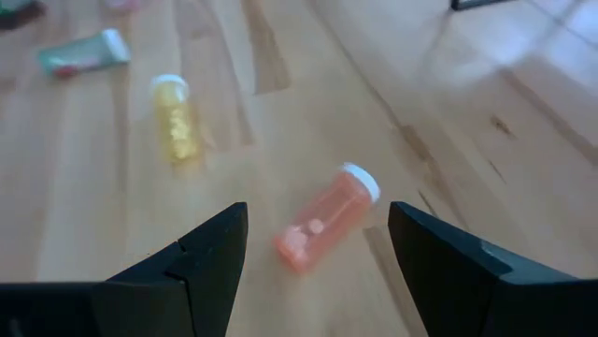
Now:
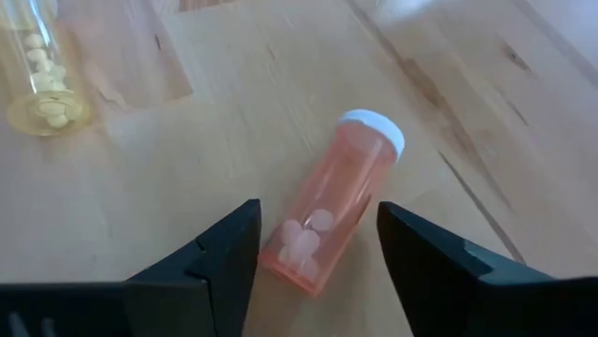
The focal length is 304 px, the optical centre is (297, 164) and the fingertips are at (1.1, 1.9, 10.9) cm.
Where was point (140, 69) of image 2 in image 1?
[227, 128]
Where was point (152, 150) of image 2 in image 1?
[228, 174]
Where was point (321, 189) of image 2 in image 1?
[318, 207]
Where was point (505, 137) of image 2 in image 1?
[478, 183]
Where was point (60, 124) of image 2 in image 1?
[181, 157]
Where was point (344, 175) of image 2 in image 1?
[336, 201]
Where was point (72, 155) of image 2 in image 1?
[185, 175]
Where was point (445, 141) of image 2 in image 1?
[425, 184]
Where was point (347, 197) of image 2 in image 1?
[335, 214]
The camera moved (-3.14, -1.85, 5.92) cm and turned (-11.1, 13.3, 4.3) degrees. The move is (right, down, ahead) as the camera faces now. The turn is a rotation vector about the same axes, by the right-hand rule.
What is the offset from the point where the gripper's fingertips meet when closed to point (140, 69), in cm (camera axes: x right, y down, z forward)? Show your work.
In image 1: (227, 128)
Lens distortion: small
With the camera's turn undone = (227, 128) rotated by (11.1, -13.3, -4.3) degrees = (136, 69)
Parallax in x = 136 - 140 = -4 px, too small to triangulate
Depth by eye ≈ 11.8 cm
Right of the camera = (x - centre x) · depth / focal length = (140 - 297) · 11.8 / 304 = -6.1 cm
Down from the camera = (y - centre y) · depth / focal length = (69 - 164) · 11.8 / 304 = -3.7 cm
From the fingertips = (right, down, depth) - fingertips = (-6.1, -3.7, 11.8) - (1.1, 1.9, 10.9) = (-7.2, -5.6, 0.9) cm
Would the fingertips close on that exact spot? no
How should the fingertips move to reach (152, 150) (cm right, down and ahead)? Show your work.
In image 1: (228, 174)
Lens distortion: small
With the camera's turn undone = (228, 174) rotated by (11.1, -13.3, -4.3) degrees = (145, 121)
Parallax in y = 121 - 150 = -29 px
Pixels from centre = 121 - 164 = -43 px
Depth = (focal length · move down - pixels from centre · move ahead) / parallax = (304 · (-1.85) - (-43) · 5.92) / (-29) = (-562.4 - (-254.56)) / (-29) = -307.84 / (-29) = 10.6 cm
Right of the camera = (x - centre x) · depth / focal length = (152 - 297) · 10.6 / 304 = -5.1 cm
Down from the camera = (y - centre y) · depth / focal length = (150 - 164) · 10.6 / 304 = -0.5 cm
From the fingertips = (right, down, depth) - fingertips = (-5.1, -0.5, 10.6) - (1.1, 1.9, 10.9) = (-6.2, -2.4, -0.3) cm
Would the fingertips close on that exact spot? no
